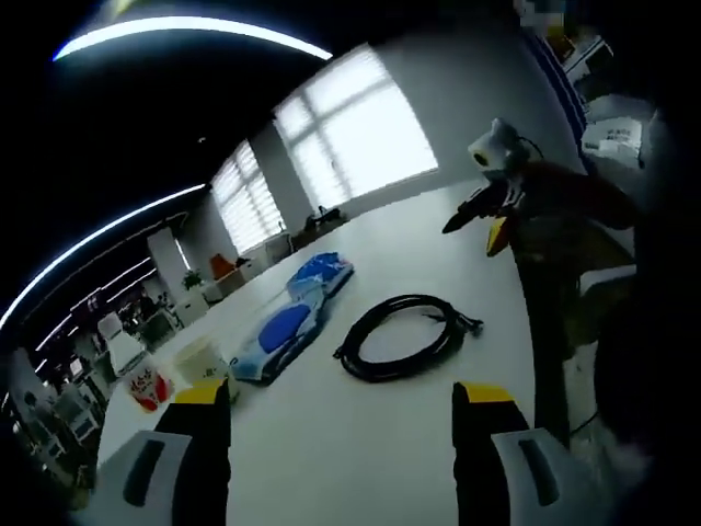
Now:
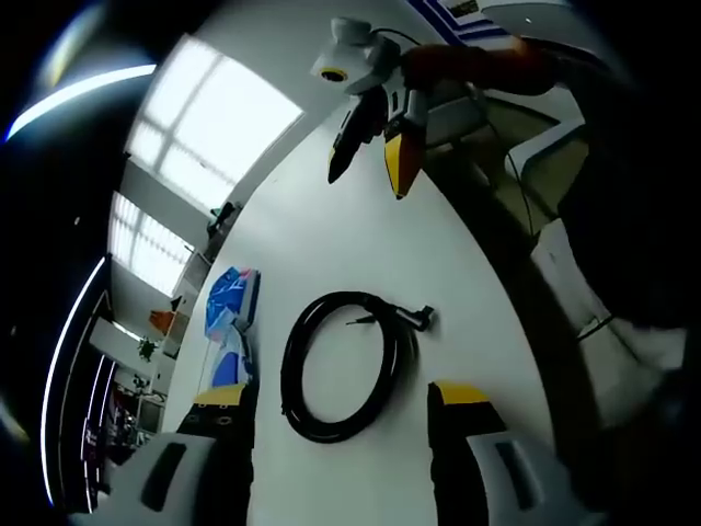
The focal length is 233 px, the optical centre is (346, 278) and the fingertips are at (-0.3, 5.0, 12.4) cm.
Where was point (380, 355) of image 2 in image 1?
[434, 338]
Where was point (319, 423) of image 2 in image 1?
[362, 362]
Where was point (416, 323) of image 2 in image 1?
[469, 323]
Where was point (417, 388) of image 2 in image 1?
[450, 370]
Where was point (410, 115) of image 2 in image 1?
[516, 207]
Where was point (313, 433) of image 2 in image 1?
[353, 366]
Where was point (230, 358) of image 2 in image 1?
[300, 310]
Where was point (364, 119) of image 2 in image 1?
[486, 199]
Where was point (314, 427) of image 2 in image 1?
[357, 363]
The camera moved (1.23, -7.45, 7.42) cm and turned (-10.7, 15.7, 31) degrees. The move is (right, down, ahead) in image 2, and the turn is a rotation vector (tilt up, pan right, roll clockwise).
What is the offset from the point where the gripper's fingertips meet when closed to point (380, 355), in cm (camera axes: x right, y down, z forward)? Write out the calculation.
Match in image 1: (434, 338)
Lens distortion: small
Corrected for the turn = (434, 338) rotated by (10.7, -15.7, -31) degrees = (374, 260)
Shift in y = 260 - 355 = -95 px
Pixels from centre = 260 - 278 = -18 px
Depth = (focal length × move down - pixels from centre × move ahead) / shift = (233 × (-7.45) - (-18) × 7.42) / (-95) = (-1735.85 - (-133.56)) / (-95) = -1602.29 / (-95) = 16.9 cm
Right of the camera ≈ 2.6 cm
Down from the camera ≈ 5.8 cm
Offset = (right, down, depth) - fingertips = (2.6, 5.8, 16.9) - (-0.3, 5.0, 12.4) = (2.9, 0.8, 4.5) cm
Is that point where the fingertips would close? no
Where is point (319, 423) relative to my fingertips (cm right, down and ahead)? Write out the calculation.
Match in image 1: (362, 362)
Lens distortion: too large to triangulate
Depth by eye ≈ 15.2 cm
Right of the camera ≈ -2.1 cm
Down from the camera ≈ 11.1 cm
Offset = (right, down, depth) - fingertips = (-2.1, 11.1, 15.2) - (-0.3, 5.0, 12.4) = (-1.8, 6.1, 2.8) cm
Is that point where the fingertips would close? no
